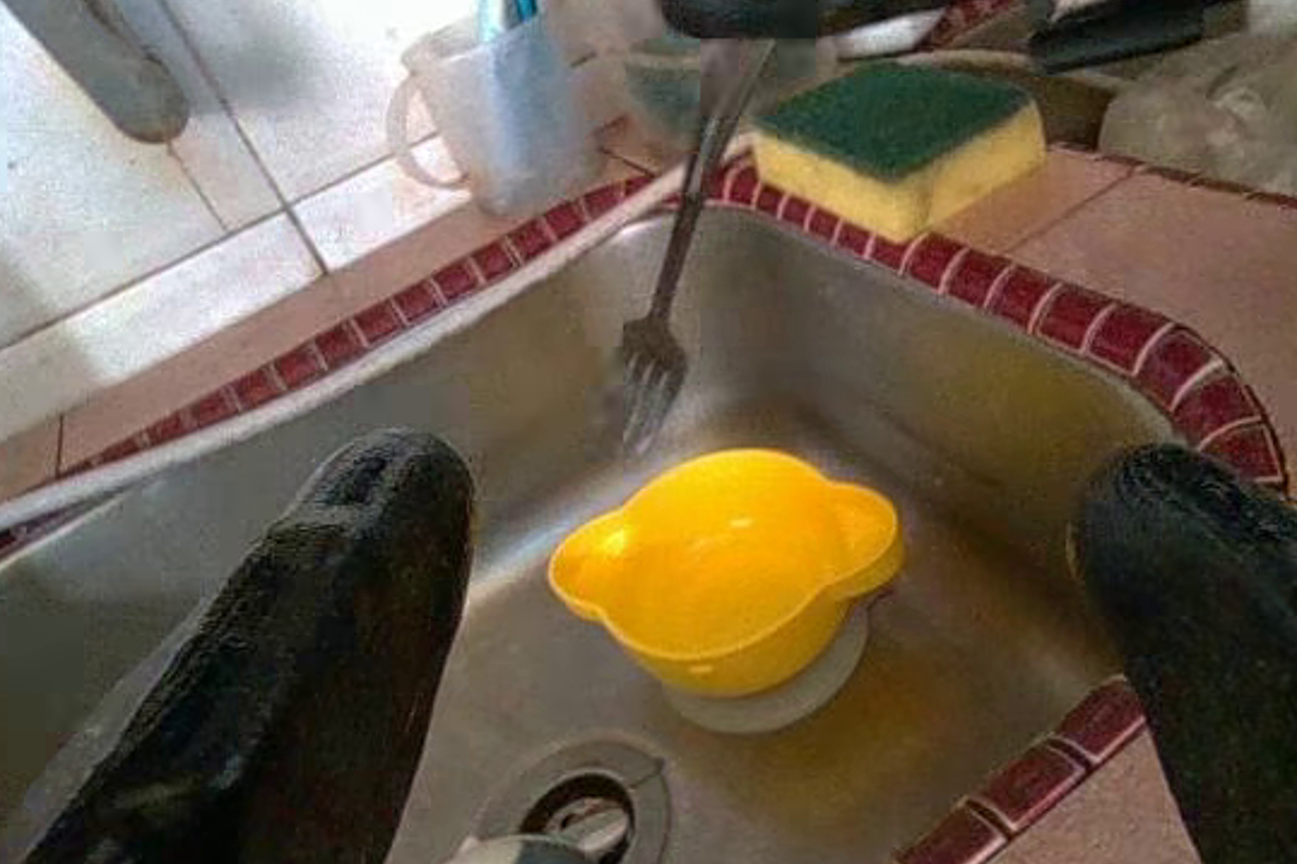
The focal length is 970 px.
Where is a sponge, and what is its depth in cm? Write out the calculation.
Position in the image: (893, 135)
Opposite edges: (794, 194), (1022, 91)
Size in pixels = √((1022 − 794)² + (194 − 91)²) = 250 px
Real size ≈ 8.9 cm
Distance from the camera = focal length × real size ÷ size in pixels = 970 × 8.9 ÷ 250 = 34.5 cm
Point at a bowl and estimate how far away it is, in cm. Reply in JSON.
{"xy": [727, 564], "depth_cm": 41.6}
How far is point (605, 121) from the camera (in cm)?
44.1
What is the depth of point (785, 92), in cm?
40.8
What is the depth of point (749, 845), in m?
0.354
